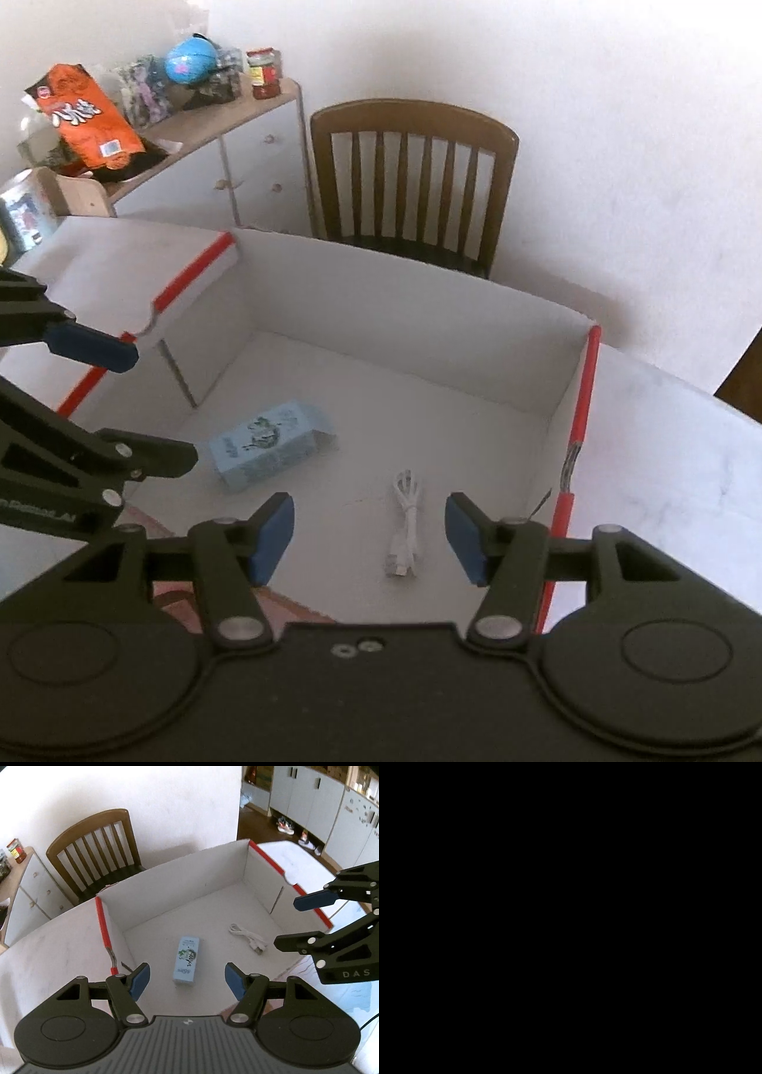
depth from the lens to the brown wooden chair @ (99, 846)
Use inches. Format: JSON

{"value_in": 31.3}

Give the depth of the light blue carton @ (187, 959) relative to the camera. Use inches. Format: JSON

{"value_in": 10.3}

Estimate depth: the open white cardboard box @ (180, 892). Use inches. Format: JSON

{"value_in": 12.6}

